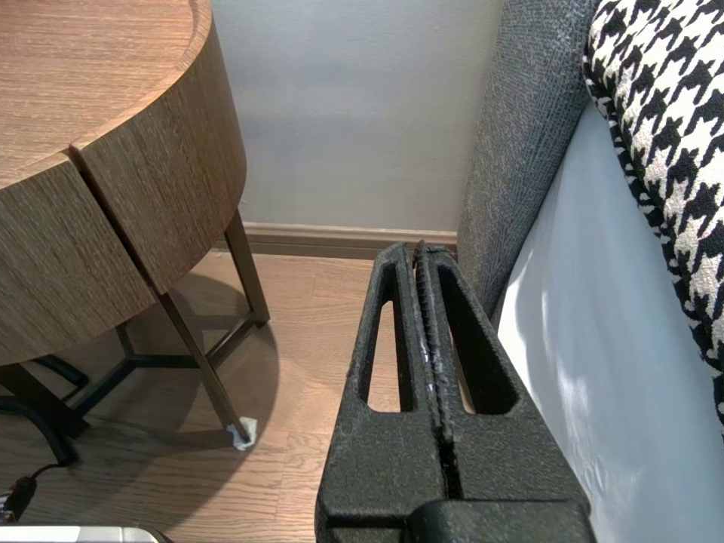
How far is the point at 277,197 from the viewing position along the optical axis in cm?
86.5

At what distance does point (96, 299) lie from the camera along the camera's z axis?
349 millimetres

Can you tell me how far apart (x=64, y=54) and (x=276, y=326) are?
22.55 inches

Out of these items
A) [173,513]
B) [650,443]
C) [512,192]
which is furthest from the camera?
[173,513]

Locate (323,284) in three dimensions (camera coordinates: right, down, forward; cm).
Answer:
(-7.3, 2.5, 92.4)

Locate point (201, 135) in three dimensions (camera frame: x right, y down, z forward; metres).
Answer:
(-0.119, -0.101, 0.358)

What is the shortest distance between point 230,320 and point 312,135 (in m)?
0.361

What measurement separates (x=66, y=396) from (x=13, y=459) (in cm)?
10.9

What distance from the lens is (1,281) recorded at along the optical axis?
0.975 feet

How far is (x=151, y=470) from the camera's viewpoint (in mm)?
711

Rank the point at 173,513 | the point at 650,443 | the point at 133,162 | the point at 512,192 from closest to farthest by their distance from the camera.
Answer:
the point at 650,443
the point at 133,162
the point at 512,192
the point at 173,513

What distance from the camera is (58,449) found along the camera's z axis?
2.303 ft

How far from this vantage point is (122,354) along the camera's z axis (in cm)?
82.9

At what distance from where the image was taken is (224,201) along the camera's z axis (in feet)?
1.354

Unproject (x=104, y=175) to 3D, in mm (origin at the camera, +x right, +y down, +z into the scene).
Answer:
(-159, -59, 297)

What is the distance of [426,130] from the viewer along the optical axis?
2.303ft

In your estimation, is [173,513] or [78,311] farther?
[173,513]

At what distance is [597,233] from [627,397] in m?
0.095

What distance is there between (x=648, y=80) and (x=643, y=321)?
11.4cm

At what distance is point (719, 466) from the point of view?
190 mm

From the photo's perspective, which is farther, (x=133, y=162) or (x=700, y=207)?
(x=133, y=162)

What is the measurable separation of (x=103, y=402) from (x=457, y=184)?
67.0 cm

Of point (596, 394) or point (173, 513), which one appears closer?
point (596, 394)
